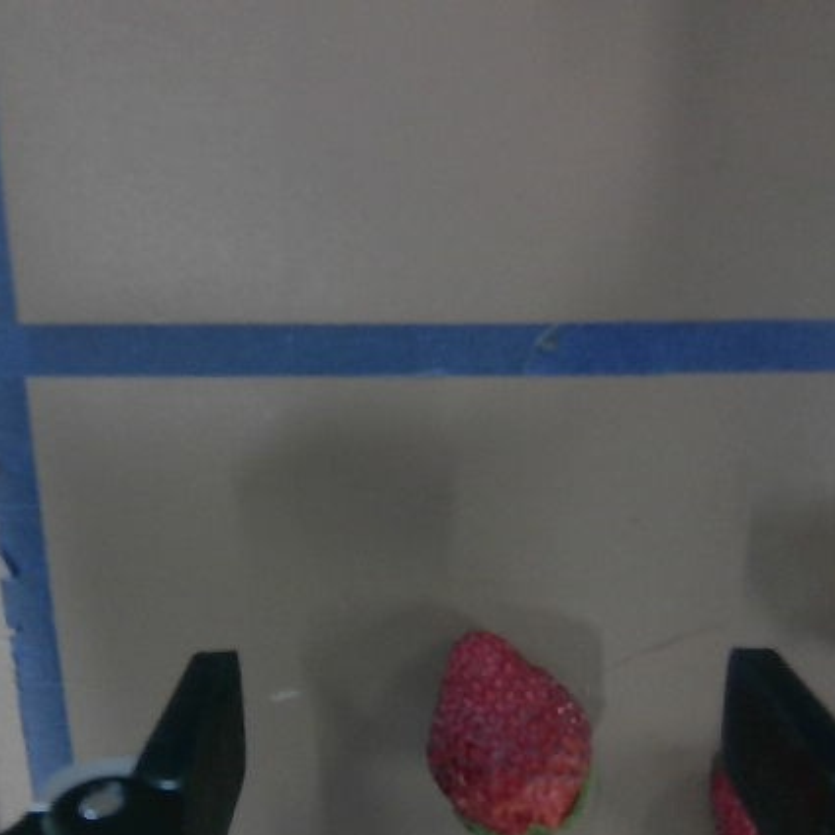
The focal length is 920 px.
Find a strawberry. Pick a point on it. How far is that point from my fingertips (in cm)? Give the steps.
Where the fingertips would meet: at (482, 690), depth ≈ 15.9 cm
Strawberry: at (511, 735), depth ≈ 16.6 cm
Forward = object depth − fingertip depth = 16.6 − 15.9 = 0.7 cm
Right of the fingertips ≈ 0.6 cm
Down from the fingertips ≈ 1.0 cm
Distance = √(forward² + right² + down²) = √(0.7² + 0.6² + 1.0²) = 1.4 cm
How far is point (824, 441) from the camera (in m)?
0.17
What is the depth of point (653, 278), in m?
0.16
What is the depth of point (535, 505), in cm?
17.6
